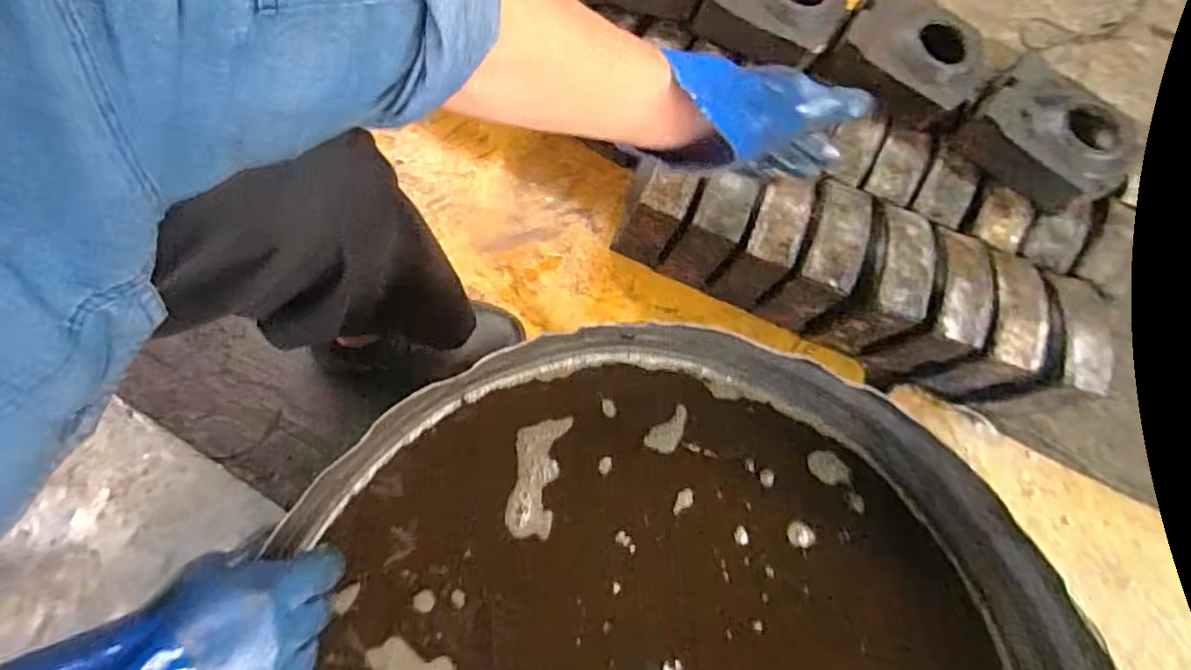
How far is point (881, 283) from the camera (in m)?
0.798
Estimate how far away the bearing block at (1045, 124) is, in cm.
84.4
